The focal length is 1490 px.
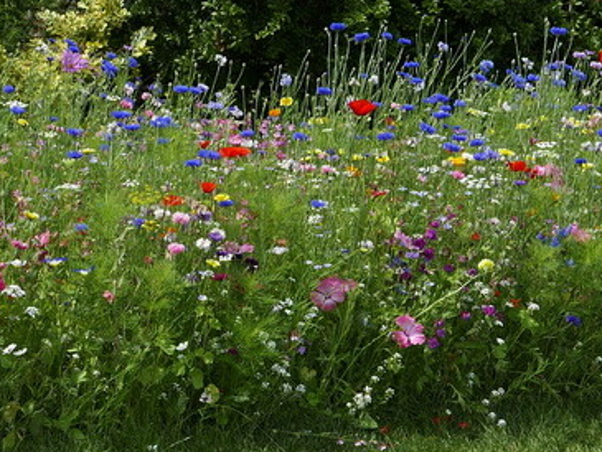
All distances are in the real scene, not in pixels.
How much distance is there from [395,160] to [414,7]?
4.54 m

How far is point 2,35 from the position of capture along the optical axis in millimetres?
9944

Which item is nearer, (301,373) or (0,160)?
(301,373)

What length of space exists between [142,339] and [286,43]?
6.09 m

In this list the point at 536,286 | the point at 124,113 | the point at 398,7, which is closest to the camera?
the point at 536,286

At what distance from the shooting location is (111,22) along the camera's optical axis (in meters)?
10.1

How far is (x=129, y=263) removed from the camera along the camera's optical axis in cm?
461

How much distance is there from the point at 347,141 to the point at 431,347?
47.8 inches

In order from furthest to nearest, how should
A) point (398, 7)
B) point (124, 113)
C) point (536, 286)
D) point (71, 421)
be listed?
1. point (398, 7)
2. point (124, 113)
3. point (536, 286)
4. point (71, 421)

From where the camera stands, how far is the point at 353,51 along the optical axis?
1061 centimetres

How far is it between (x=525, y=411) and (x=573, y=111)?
2123mm

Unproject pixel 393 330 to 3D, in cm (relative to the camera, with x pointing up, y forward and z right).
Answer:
(-33, 482, 29)

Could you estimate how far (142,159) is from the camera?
18.1 feet

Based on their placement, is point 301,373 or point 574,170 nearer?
point 301,373

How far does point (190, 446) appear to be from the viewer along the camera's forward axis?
177 inches

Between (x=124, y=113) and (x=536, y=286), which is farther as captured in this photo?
(x=124, y=113)

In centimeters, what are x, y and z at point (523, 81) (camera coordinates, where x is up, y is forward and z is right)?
(66, 695, 100)

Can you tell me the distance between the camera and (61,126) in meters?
6.46

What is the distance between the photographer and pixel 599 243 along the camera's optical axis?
201 inches

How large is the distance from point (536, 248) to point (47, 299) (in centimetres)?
167

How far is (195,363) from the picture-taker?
181 inches

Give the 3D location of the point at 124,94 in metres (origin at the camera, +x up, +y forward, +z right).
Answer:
(0.62, 7.01, -0.83)

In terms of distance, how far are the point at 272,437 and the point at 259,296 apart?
1.44ft
